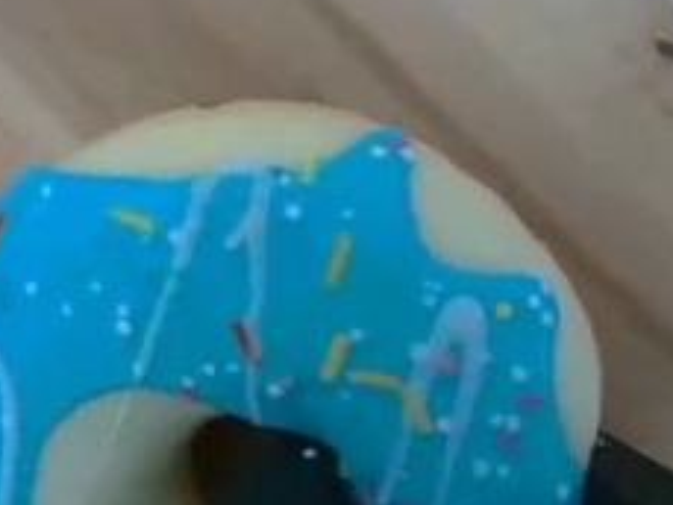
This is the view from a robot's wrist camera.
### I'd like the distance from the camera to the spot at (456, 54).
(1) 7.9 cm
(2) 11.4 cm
2

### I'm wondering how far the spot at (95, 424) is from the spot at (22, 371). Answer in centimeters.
0.9 cm

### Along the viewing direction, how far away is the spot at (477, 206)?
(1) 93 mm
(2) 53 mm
1

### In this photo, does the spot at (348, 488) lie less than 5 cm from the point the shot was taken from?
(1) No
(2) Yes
1

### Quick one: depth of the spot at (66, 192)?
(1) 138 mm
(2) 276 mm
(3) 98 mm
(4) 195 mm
3

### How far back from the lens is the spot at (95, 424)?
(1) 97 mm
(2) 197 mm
1

